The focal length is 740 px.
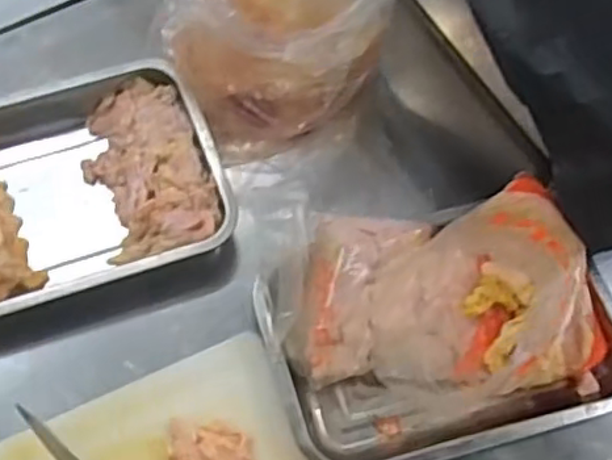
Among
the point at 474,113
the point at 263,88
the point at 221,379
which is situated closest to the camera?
the point at 221,379

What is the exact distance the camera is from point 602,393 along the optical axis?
670 millimetres

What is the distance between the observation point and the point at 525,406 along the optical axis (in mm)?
677

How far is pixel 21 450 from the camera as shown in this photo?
1.959 ft

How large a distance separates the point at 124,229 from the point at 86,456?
219 millimetres

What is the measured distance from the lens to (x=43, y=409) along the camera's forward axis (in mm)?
622

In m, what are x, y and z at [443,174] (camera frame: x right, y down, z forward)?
(0.149, -0.062, 0.854)

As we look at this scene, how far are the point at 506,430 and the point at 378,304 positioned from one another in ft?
0.478

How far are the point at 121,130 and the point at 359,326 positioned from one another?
294 mm

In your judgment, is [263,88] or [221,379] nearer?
[221,379]

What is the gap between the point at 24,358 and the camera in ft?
2.072

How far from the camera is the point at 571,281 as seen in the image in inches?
25.78

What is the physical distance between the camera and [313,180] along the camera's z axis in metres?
0.740

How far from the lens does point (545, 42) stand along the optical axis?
0.653m

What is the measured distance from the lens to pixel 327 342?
0.611m

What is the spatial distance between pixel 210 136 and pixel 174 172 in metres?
0.050

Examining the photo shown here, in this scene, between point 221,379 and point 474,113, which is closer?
point 221,379

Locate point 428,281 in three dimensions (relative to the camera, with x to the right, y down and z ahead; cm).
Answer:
(10.0, 4.4, 64.2)

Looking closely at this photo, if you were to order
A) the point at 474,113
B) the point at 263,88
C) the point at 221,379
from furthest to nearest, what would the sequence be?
the point at 474,113 → the point at 263,88 → the point at 221,379

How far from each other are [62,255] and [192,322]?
0.463 feet

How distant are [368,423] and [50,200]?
0.364 meters

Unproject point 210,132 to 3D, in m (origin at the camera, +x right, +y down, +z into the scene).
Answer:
(-0.092, -0.092, 0.696)
